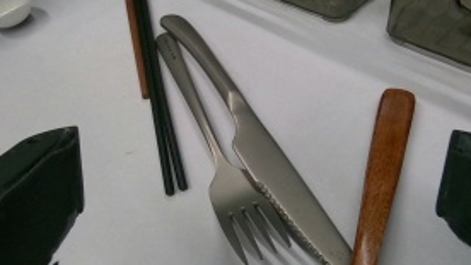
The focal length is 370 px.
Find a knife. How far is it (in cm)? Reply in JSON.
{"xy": [280, 183], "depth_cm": 16.6}
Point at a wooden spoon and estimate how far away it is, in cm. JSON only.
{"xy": [396, 106], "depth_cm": 17.8}
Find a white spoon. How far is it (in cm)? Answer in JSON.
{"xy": [9, 11], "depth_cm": 32.0}
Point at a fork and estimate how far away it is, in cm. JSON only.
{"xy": [243, 207], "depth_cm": 16.3}
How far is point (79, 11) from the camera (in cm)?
33.1
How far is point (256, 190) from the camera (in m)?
0.167
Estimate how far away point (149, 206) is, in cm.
17.8
